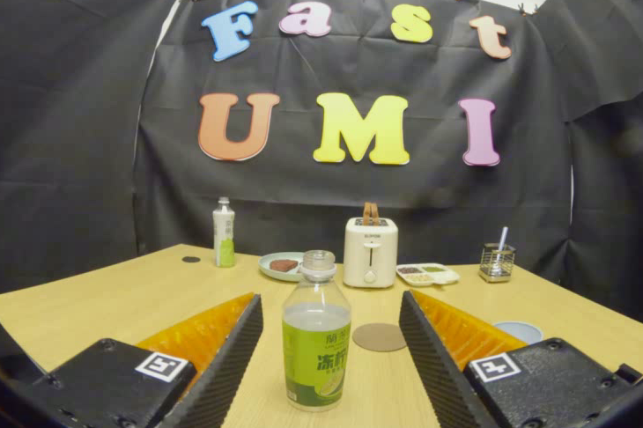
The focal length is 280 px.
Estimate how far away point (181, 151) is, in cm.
90.0
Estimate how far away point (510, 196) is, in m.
0.931
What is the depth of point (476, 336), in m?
0.090
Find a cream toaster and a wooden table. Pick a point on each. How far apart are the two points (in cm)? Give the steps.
Cream toaster: at (371, 252), depth ≈ 60.3 cm
Wooden table: at (117, 302), depth ≈ 34.7 cm
Difference in the image plane ≈ 47.7 cm
Depth difference = 60.3 − 34.7 = 25.6 cm
Straight-line distance = √(difference in the image plane² + depth difference²) = √(47.7² + 25.6²) = 54.1 cm
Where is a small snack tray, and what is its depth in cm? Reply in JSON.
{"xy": [427, 274], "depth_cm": 66.5}
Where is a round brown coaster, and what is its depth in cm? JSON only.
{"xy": [379, 337], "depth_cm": 36.4}
